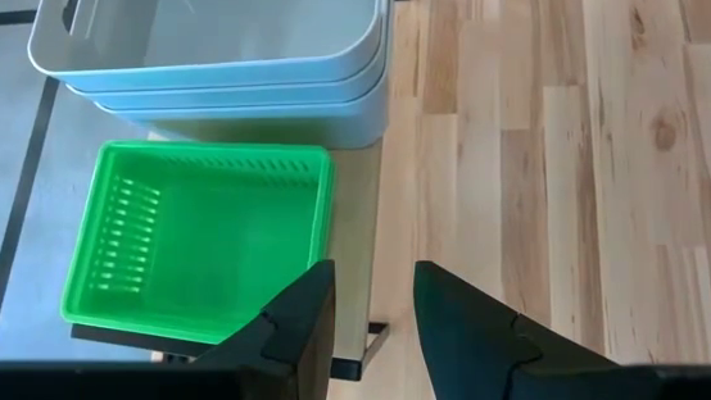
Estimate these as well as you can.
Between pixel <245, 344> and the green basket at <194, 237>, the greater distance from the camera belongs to the green basket at <194, 237>.
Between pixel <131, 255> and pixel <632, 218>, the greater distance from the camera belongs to pixel <632, 218>.
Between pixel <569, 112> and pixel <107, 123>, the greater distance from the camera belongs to pixel <107, 123>.
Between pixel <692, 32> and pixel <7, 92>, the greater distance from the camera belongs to pixel <7, 92>.
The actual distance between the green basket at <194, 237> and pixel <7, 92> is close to 199.2 cm.
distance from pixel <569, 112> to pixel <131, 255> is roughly 43.0 cm
